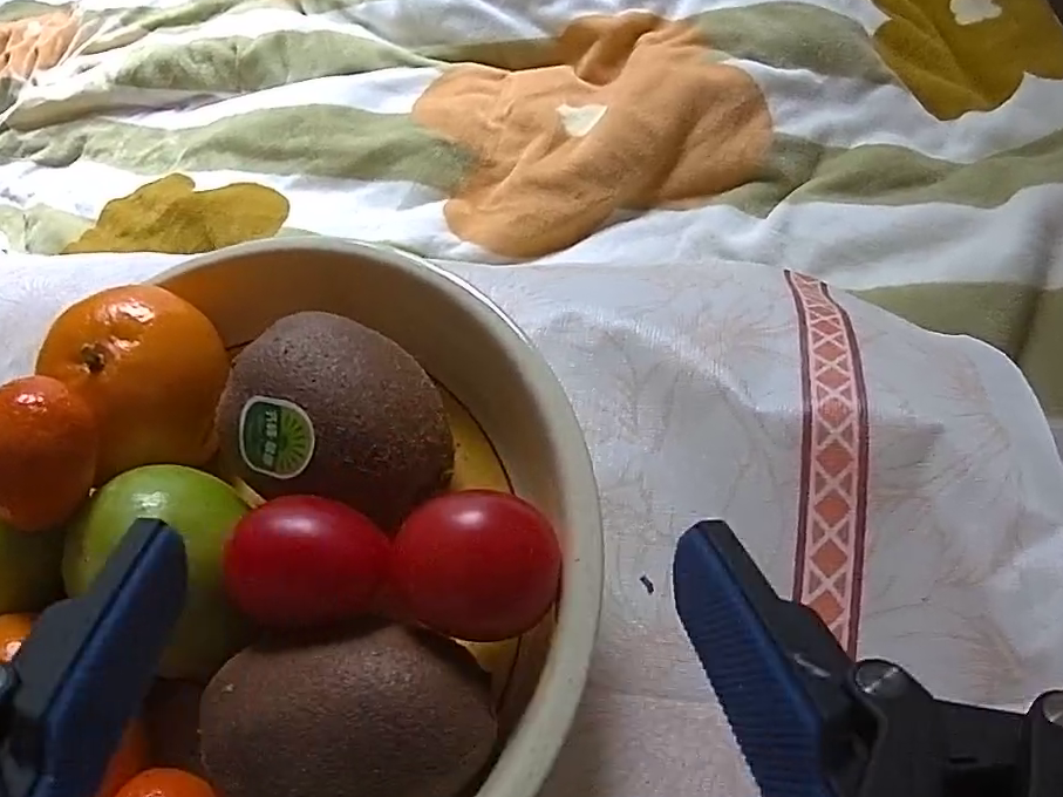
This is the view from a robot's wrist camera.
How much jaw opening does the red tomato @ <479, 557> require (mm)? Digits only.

33

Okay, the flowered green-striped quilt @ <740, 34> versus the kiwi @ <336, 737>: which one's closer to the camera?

kiwi

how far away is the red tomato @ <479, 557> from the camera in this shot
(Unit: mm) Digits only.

131

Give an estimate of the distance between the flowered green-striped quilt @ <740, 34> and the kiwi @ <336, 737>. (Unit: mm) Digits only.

541

